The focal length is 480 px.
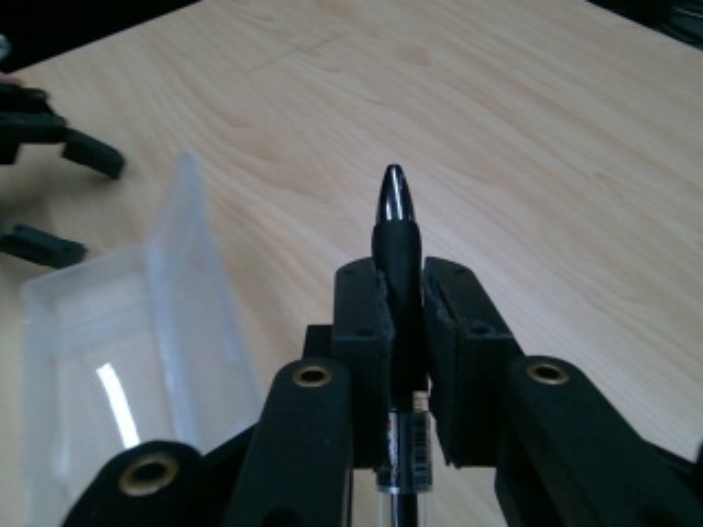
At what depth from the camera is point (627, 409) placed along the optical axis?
0.753 ft

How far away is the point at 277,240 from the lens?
30.7 cm

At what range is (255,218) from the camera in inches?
12.56

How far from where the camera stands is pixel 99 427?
24.5cm

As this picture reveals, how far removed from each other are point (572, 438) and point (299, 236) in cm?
26.2

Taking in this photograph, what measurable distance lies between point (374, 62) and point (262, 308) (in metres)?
0.255

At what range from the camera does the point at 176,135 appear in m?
0.376

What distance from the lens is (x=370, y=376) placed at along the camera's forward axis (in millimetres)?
74

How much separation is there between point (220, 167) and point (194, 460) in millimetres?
317

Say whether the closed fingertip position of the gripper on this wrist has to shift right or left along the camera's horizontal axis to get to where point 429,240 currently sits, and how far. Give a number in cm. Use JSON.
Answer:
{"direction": "right", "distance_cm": 3.8}

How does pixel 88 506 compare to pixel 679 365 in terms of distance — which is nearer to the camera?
pixel 88 506

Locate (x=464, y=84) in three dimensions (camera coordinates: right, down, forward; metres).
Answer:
(0.093, -0.147, 0.389)

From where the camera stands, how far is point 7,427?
0.814 feet

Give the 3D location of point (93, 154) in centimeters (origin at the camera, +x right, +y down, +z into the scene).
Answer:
(-18.0, -7.6, 33.5)

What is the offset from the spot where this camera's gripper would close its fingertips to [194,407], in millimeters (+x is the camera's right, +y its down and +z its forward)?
(-92, 68, 135)

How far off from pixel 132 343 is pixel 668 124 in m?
0.393

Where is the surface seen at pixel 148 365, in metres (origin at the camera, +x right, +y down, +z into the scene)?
(-0.111, 0.056, 0.262)

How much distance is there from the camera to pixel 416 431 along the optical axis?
88 mm

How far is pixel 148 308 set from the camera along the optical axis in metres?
0.284

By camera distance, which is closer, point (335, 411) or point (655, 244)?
point (335, 411)

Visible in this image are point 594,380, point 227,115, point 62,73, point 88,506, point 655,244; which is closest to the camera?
point 88,506

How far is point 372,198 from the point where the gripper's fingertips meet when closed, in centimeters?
21.6

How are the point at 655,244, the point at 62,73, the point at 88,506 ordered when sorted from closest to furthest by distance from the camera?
the point at 88,506
the point at 655,244
the point at 62,73

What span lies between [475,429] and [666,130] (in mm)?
358

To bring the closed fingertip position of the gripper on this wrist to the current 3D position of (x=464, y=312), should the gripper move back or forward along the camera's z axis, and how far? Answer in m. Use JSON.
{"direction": "back", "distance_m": 0.032}

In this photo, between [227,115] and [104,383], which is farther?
[227,115]

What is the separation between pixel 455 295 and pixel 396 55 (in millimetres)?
384
